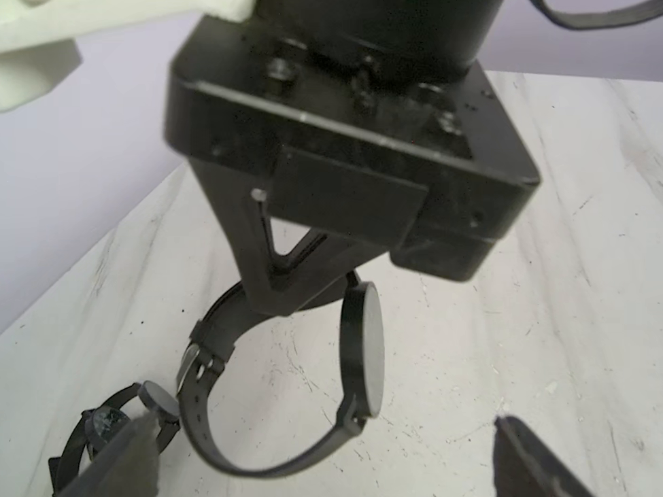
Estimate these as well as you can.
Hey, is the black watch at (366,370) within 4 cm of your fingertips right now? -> No.
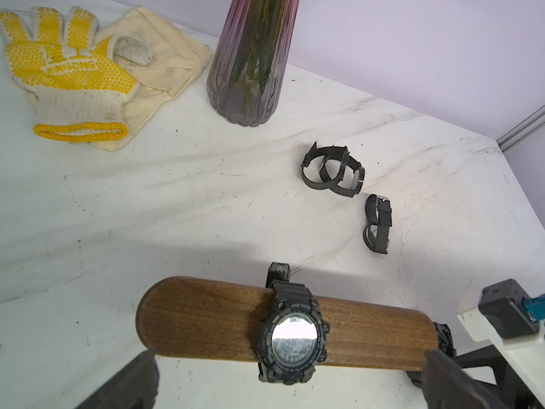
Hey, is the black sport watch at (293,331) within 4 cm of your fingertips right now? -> No.
